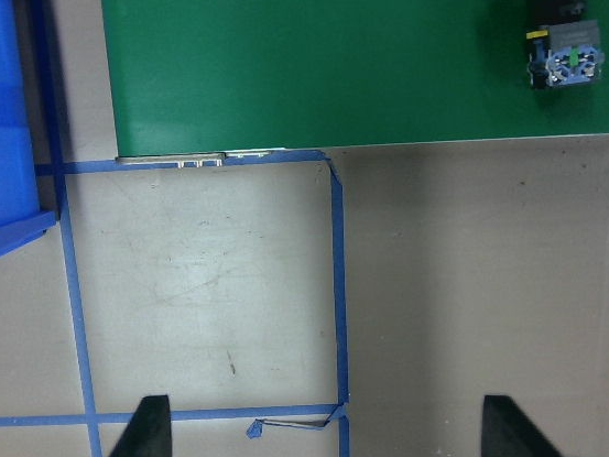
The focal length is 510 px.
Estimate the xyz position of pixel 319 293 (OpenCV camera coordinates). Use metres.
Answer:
(0.014, 0.059, 0.463)

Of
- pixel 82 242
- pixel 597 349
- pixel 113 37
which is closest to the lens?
pixel 113 37

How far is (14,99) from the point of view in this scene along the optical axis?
404 millimetres

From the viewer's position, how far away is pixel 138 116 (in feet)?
1.18

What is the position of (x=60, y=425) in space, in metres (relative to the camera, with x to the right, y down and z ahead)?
(-0.234, 0.189, 0.485)

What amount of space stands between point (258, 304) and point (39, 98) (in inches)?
10.15

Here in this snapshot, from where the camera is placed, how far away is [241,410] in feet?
1.59

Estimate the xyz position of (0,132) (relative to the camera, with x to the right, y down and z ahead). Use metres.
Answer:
(-0.231, -0.073, 0.381)

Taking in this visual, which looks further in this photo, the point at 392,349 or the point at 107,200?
the point at 392,349

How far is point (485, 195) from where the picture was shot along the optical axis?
0.45 metres

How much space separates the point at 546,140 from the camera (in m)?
0.44

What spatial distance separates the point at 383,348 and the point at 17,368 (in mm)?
343

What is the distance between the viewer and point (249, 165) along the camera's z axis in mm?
438

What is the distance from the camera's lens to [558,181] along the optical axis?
446 millimetres

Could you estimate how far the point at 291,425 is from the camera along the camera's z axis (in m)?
0.49

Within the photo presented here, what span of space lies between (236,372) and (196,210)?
0.16 m

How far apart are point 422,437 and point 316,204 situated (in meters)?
0.25

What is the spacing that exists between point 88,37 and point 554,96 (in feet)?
1.19

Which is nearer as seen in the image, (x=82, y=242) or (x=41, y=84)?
(x=41, y=84)

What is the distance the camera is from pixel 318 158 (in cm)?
43.8

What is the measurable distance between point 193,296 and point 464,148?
272 millimetres

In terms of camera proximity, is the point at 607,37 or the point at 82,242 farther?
the point at 82,242

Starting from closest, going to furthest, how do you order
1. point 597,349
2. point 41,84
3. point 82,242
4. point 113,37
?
point 113,37, point 41,84, point 82,242, point 597,349
